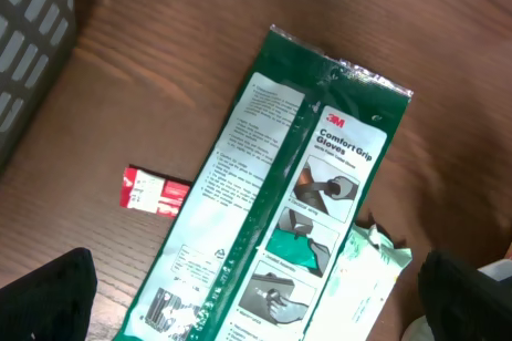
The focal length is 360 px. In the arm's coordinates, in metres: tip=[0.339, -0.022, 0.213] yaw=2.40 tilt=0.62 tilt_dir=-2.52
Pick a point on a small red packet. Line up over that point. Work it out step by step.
Small red packet: at (155, 191)
Where the gripper would land: (216, 220)
Error right in the picture ≈ -0.052 m
Error up in the picture ≈ 0.023 m
Picture right, in the arm's axes = (cos(yaw), sin(yaw)) = (cos(2.40), sin(2.40)) = (-0.737, 0.675)
Picture up, in the arm's axes = (-sin(yaw), cos(yaw)) = (-0.675, -0.737)
Move = error right * picture right + error up * picture up = -0.052 * (-0.737, 0.675) + 0.023 * (-0.675, -0.737) = (0.023, -0.052) m
New position = tip + move = (0.339, -0.022) + (0.023, -0.052) = (0.362, -0.074) m
Length of the move = sqrt(0.023^2 + (-0.052)^2) = 0.057 m
Lined up before the move (within 0.02 m)? 0.057 >= 0.02, so no
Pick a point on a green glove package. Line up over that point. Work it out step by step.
Green glove package: at (286, 208)
Where the gripper would land: (216, 220)
Error right in the picture ≈ 0.056 m
Error up in the picture ≈ 0.010 m
Picture right, in the arm's axes = (cos(yaw), sin(yaw)) = (cos(2.40), sin(2.40)) = (-0.737, 0.675)
Picture up, in the arm's axes = (-sin(yaw), cos(yaw)) = (-0.675, -0.737)
Move = error right * picture right + error up * picture up = 0.056 * (-0.737, 0.675) + 0.010 * (-0.675, -0.737) = (-0.048, 0.030) m
New position = tip + move = (0.339, -0.022) + (-0.048, 0.030) = (0.291, 0.008) m
Length of the move = sqrt((-0.048)^2 + 0.030^2) = 0.057 m
Lined up before the move (within 0.02 m)? 0.057 >= 0.02, so no
